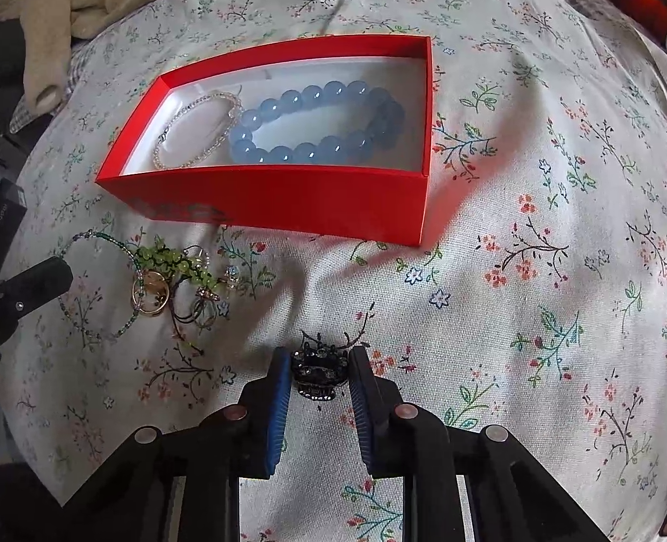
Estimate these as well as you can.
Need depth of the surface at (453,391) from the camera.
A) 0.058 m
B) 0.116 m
B) 0.116 m
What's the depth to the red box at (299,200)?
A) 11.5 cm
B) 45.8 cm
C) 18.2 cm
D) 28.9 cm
A) 11.5 cm
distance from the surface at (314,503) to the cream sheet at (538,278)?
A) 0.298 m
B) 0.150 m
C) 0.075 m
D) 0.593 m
B) 0.150 m
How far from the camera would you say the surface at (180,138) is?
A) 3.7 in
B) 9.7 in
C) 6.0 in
C) 6.0 in
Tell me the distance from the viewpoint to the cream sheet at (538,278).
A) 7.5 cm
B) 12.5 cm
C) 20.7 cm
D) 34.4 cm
B) 12.5 cm
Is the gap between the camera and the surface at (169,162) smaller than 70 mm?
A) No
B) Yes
A) No
